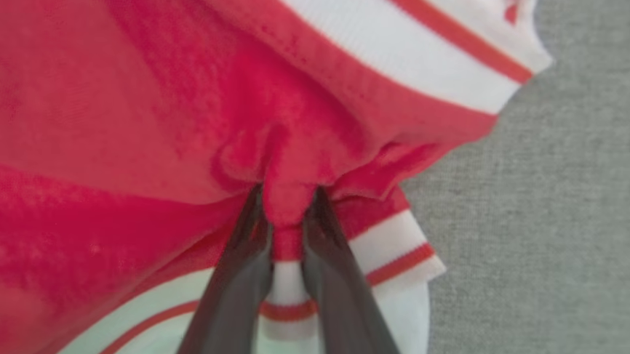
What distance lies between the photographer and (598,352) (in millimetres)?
104

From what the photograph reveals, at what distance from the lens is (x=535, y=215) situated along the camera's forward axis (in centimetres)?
9.0

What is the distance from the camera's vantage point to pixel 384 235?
92 mm

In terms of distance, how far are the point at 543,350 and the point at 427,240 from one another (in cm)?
4.8

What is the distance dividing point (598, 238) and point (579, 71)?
0.04 metres

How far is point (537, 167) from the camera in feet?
0.29

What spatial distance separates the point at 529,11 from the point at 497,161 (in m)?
0.03

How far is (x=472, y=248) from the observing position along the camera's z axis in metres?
0.09

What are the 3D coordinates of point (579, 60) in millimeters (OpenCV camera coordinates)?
(58, -26, 82)

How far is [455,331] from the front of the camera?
0.320 ft

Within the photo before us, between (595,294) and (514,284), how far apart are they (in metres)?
0.02

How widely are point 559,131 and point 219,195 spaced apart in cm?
8.1

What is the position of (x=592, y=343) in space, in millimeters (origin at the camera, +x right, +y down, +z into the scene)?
(75, 45, 102)

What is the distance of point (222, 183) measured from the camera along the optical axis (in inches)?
3.43

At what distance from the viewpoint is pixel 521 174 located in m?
0.09

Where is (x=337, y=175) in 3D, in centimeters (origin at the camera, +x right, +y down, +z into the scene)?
(0.5, 0.0, 8.2)

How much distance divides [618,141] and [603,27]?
0.086 ft

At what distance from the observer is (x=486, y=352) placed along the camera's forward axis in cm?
10.0
